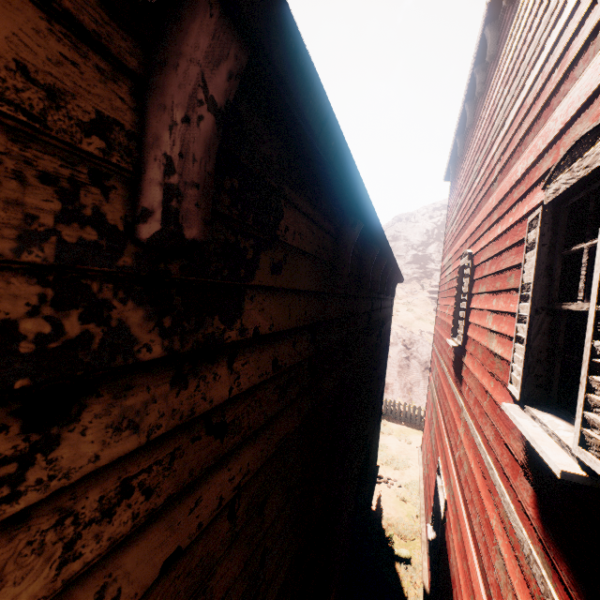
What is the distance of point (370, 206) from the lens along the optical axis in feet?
6.95

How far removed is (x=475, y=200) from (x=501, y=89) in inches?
64.5

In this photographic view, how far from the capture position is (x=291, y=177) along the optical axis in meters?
1.36

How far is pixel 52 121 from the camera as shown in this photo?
50 cm

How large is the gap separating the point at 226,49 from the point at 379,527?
34.8 ft

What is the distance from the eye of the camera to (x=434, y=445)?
7.36 m

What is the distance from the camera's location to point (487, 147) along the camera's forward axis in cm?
464

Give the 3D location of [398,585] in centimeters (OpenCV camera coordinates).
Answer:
(227, 654, 687)

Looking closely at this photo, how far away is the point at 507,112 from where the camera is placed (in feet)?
11.8

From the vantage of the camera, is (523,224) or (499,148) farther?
(499,148)

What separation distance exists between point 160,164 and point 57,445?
60 cm

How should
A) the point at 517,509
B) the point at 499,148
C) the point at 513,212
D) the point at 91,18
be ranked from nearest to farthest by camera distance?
the point at 91,18 → the point at 517,509 → the point at 513,212 → the point at 499,148

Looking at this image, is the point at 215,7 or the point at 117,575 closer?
the point at 215,7

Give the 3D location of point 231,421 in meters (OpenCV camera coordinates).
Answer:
(-0.26, 0.46, 1.15)

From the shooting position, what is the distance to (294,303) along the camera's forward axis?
5.40ft

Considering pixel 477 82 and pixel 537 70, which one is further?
pixel 477 82

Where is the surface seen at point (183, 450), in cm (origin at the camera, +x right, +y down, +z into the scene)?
(-35, 46, 91)

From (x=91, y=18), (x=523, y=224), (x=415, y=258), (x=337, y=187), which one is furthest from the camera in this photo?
(x=415, y=258)

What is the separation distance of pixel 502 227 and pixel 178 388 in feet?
12.1

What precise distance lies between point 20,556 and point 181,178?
0.77m

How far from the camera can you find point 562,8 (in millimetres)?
2295

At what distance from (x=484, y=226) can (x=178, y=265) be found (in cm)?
467

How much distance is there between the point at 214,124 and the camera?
2.40 feet
